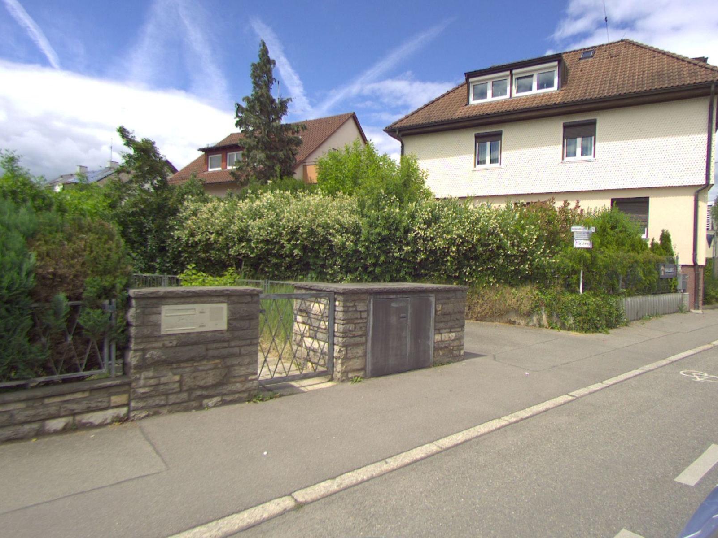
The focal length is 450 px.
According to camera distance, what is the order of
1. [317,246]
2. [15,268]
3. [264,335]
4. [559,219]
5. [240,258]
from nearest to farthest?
[15,268], [264,335], [559,219], [317,246], [240,258]

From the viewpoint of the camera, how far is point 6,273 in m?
3.56

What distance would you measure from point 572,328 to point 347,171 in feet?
29.3

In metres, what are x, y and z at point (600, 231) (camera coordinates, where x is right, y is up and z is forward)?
(6.07, 0.91, 11.00)

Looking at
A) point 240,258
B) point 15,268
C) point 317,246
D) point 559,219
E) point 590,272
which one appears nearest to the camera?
point 15,268

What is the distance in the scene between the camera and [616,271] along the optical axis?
421 inches

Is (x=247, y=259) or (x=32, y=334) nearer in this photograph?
(x=32, y=334)

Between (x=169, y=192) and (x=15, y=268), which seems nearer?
(x=15, y=268)

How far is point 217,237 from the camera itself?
1256 centimetres

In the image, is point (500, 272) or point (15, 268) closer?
point (15, 268)

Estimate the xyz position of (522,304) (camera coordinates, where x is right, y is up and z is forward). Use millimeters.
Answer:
(3756, -788, 10098)

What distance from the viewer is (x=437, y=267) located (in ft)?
36.4

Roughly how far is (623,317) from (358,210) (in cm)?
695

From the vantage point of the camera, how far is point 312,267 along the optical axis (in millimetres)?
12491

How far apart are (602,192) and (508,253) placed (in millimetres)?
7923

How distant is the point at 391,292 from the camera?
5.93 m

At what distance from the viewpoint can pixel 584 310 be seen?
9.57 metres

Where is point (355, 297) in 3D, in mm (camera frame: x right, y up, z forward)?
(-41, -348, 5592)

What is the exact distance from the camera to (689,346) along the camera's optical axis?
8.17 meters

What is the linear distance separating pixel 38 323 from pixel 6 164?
2.05 metres

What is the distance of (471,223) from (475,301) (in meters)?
1.78

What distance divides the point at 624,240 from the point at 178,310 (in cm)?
1151

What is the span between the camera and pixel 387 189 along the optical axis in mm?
11650
